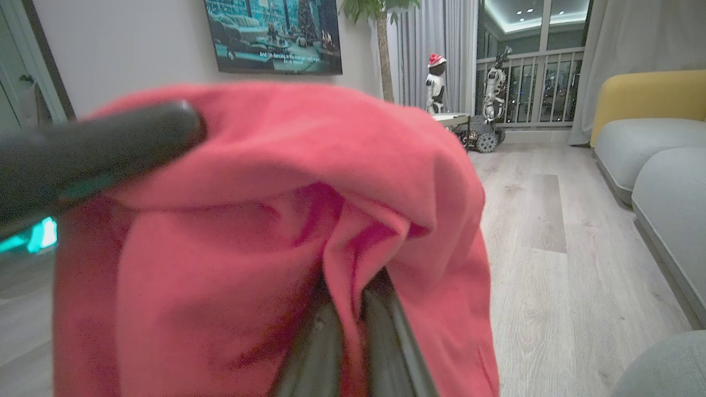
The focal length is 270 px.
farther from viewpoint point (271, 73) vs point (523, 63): Point (523, 63)
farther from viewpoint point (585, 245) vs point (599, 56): Point (599, 56)
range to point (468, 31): 3.08 meters
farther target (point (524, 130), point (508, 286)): Point (524, 130)
